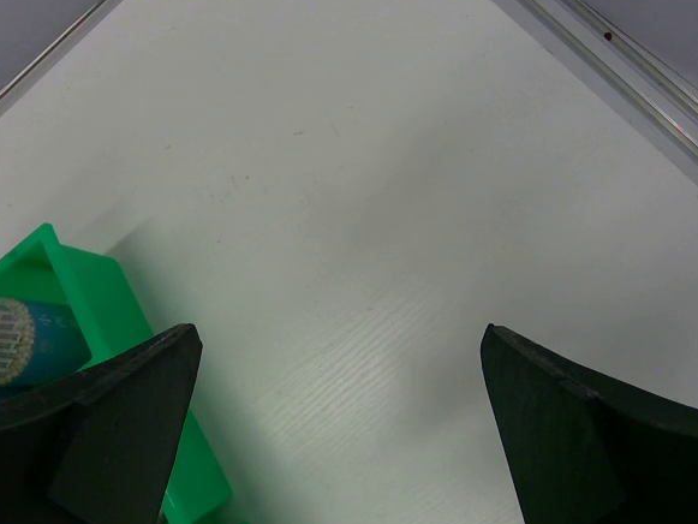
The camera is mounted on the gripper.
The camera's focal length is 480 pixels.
Q: Point to the bare white table, then give the depth in centimeters.
A: x=353, y=164, 37.2 cm
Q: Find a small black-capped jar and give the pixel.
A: I'd need a view that shows the small black-capped jar, and this one doesn't.
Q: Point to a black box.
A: This image doesn't seem to have a black box in it.
